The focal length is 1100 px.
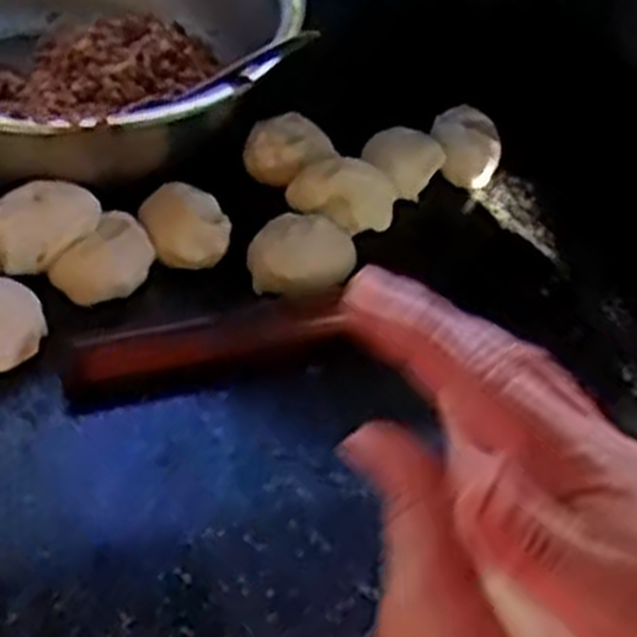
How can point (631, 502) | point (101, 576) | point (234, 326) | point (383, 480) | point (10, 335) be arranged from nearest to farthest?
1. point (631, 502)
2. point (383, 480)
3. point (101, 576)
4. point (10, 335)
5. point (234, 326)

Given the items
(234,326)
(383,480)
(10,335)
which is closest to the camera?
(383,480)

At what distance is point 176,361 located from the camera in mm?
686

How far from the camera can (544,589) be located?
0.967ft

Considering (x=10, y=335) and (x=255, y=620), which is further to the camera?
(x=10, y=335)

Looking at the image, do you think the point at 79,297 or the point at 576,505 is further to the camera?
the point at 79,297

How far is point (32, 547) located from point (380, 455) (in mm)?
303

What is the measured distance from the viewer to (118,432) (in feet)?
2.105

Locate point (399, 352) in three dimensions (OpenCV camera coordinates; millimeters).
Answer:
(24, 10, 328)

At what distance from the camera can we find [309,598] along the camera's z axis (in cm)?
58.5

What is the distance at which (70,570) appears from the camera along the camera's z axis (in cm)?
57.1

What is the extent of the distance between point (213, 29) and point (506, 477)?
65.6cm

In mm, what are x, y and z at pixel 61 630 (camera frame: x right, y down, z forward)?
(-126, 153, 546)

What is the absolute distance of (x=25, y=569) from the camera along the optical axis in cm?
56.6

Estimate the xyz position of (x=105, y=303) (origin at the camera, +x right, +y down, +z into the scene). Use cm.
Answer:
(-13.5, -0.9, 69.3)

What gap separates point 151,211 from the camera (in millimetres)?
731

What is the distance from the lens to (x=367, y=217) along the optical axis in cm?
79.6

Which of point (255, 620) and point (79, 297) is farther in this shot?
point (79, 297)

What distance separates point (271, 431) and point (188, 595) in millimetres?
112

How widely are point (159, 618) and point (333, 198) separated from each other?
33.4 cm

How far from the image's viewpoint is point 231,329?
70.3cm

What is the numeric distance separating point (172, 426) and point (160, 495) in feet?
0.156

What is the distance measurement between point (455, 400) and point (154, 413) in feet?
1.186
